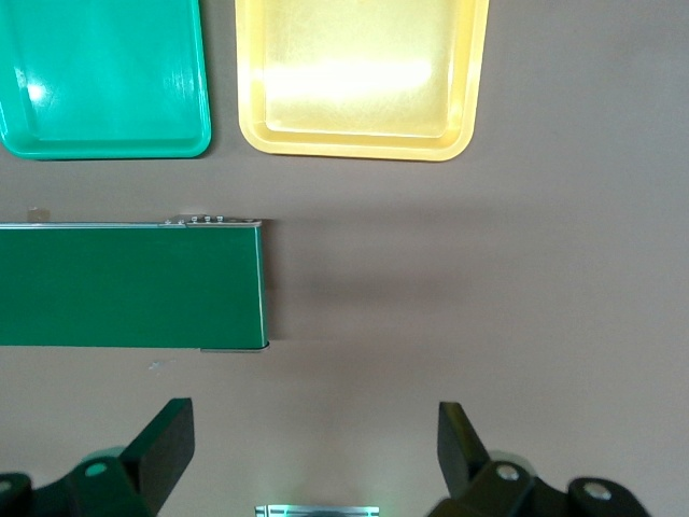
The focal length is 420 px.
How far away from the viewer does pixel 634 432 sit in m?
0.601

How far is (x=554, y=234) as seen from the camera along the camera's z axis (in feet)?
1.713

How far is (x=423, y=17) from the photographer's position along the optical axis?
45.7 centimetres

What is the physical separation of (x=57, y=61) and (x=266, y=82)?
0.245m

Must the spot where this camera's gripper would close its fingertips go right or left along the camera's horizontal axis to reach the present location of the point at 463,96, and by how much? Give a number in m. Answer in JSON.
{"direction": "right", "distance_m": 0.140}

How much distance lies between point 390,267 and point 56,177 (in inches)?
17.29

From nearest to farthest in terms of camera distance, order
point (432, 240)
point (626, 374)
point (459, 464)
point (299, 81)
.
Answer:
point (459, 464) → point (299, 81) → point (432, 240) → point (626, 374)

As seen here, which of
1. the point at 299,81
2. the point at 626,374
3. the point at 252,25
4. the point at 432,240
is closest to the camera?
the point at 252,25

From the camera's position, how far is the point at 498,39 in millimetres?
461

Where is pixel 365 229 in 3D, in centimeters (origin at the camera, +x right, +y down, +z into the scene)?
(2.3, -3.9, 52.8)

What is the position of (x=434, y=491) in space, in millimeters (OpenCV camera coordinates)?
(136, 360, 644)

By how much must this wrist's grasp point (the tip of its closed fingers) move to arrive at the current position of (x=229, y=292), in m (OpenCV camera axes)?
(-0.126, -0.023, 0.322)

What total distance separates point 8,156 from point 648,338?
86.6cm

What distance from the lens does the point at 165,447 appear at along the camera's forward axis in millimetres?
127

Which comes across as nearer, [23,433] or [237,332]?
[237,332]

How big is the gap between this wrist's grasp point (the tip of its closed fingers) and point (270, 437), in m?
0.516

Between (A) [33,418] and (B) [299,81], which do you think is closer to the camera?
(B) [299,81]

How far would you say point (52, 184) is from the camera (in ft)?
1.722

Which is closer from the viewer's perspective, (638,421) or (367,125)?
(367,125)

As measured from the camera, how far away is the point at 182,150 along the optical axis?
19.10 inches

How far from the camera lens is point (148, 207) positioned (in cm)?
53.0

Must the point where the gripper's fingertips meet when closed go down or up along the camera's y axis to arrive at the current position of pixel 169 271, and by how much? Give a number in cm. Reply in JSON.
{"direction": "up", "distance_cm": 4.7}

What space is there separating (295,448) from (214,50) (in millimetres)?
554

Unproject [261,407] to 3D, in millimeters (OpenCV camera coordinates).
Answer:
(-127, 216, 610)

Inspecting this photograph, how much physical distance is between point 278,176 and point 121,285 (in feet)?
0.742

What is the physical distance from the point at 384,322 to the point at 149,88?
0.411 metres

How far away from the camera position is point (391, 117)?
48.8 centimetres
